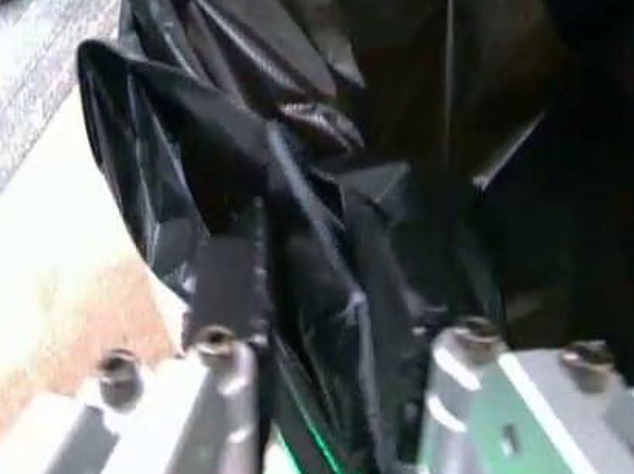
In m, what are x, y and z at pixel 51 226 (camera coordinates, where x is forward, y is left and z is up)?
(0.662, 0.373, 0.012)

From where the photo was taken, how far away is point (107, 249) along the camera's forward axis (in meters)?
0.631

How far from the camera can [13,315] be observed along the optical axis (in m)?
0.639

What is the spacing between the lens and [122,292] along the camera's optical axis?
60.7cm

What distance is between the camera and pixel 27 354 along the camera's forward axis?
2.020 ft

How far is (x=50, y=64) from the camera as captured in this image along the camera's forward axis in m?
0.751

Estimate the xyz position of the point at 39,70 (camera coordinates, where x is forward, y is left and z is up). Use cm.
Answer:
(75.4, 44.8, 20.2)

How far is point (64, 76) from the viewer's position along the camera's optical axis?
73.3 cm

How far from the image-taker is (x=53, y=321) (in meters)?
0.621

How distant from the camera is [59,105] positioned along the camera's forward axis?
2.366ft
